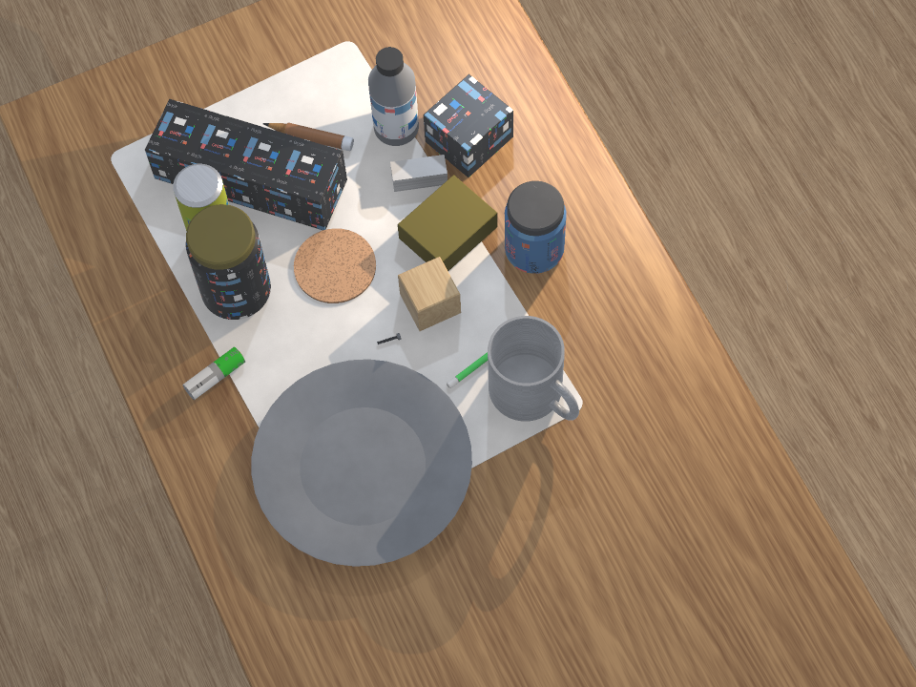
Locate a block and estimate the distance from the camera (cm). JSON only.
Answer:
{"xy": [419, 173], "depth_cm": 216.1}

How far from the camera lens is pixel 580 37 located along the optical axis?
323.6 centimetres

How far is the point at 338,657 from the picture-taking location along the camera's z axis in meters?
1.96

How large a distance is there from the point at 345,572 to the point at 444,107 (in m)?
0.54

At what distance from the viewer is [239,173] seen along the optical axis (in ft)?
6.95

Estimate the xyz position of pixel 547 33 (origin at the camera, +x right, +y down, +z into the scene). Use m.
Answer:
(0.151, -0.525, 3.241)

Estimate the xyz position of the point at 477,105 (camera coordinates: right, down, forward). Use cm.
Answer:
(2.2, -26.8, 215.5)

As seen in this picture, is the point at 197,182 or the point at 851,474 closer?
the point at 197,182

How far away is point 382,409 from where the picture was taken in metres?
2.07

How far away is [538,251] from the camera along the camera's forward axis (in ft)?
6.82

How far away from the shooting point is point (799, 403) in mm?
2951

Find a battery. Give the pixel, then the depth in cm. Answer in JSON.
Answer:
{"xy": [214, 373], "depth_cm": 207.0}

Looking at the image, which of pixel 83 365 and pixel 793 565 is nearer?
pixel 793 565

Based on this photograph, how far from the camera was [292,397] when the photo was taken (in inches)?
81.08

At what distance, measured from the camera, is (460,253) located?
2126mm

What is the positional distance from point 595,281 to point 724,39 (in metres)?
1.22

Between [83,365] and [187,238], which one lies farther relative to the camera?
[83,365]

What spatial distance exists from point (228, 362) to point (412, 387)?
0.20m

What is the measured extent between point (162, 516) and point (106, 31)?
0.89 metres
